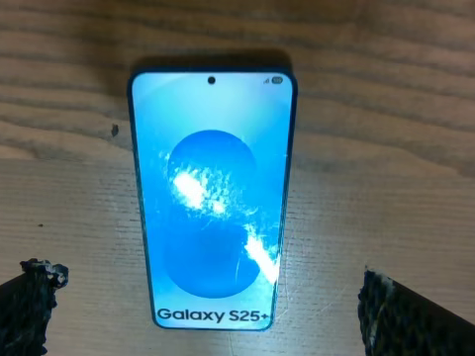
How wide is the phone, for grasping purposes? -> A grasp on the phone requires a jaw opening of about 0.075 m.
